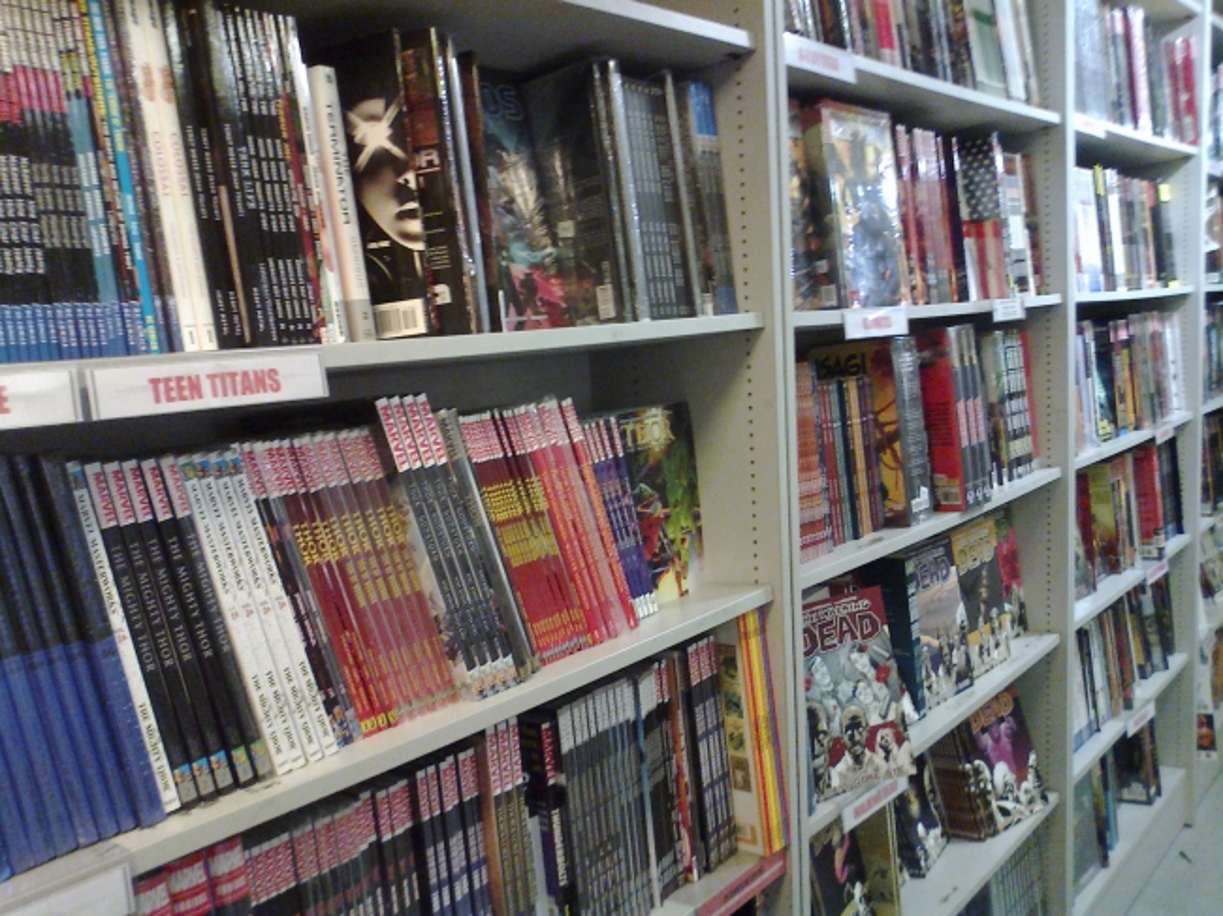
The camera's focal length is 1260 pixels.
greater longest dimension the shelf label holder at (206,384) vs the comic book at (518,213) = the comic book
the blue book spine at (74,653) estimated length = 28cm
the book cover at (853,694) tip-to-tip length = 23cm
